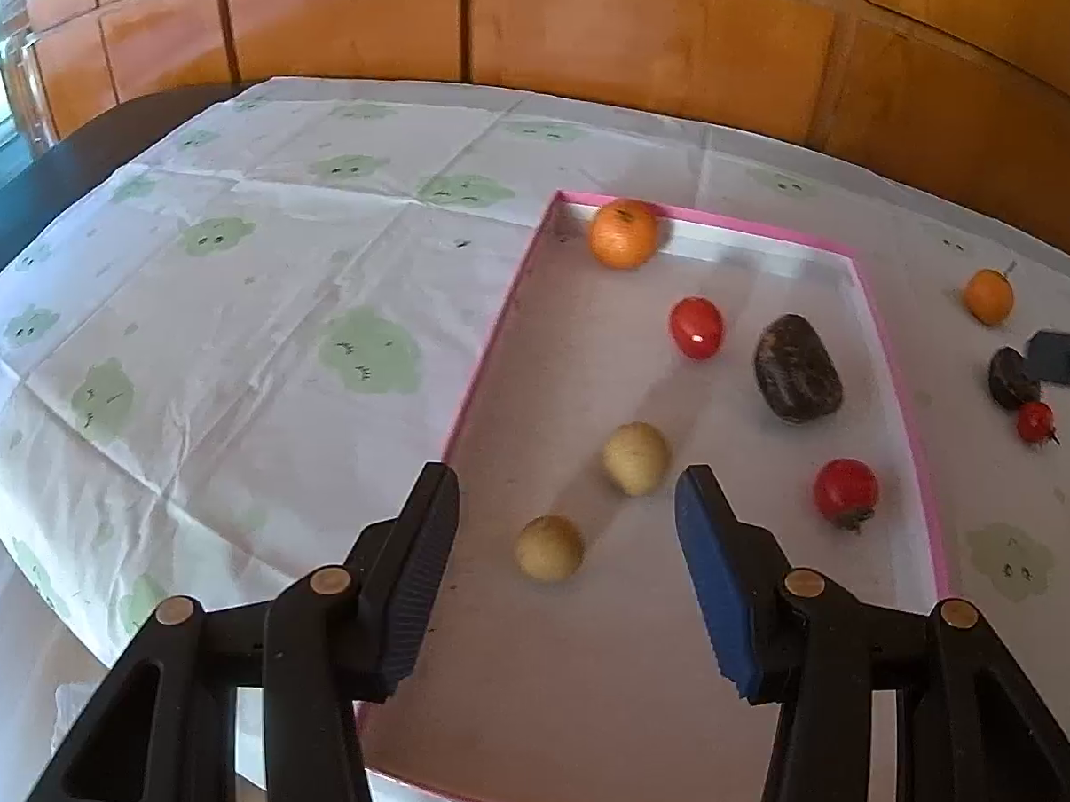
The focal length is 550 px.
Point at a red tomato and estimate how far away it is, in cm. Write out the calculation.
Location: (694, 324)
Edge pixels: (696, 297), (696, 359)
Apparent size = 359 - 297 = 62 px
Real size ≈ 2.9 cm
Distance from the camera = focal length · real size / apparent size = 550 · 2.9 / 62 = 25.7 cm
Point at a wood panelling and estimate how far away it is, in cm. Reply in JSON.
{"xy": [734, 55], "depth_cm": 46.3}
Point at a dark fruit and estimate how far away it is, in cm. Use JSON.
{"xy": [798, 380], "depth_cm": 21.7}
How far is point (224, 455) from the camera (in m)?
0.206
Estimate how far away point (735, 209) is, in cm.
37.7
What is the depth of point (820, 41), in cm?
42.6
